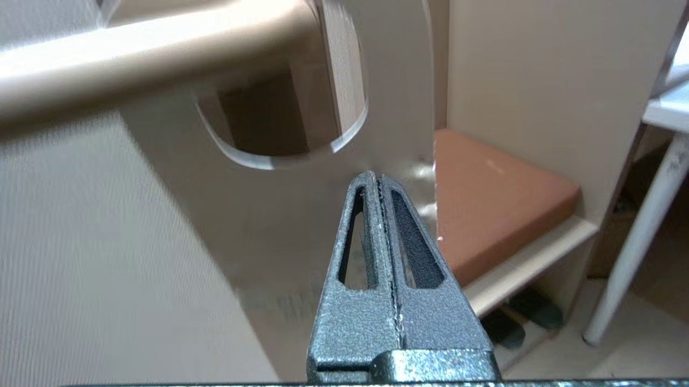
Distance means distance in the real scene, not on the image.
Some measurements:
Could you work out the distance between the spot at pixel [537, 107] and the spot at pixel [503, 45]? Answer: ~16.7 cm
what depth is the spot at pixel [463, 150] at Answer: ~94.6 cm
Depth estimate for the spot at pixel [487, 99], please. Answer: ~91.3 cm
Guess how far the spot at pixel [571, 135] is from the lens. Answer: ~76.1 cm
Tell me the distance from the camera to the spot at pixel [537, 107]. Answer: ~80.4 cm
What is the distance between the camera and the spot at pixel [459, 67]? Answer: ~95.3 cm
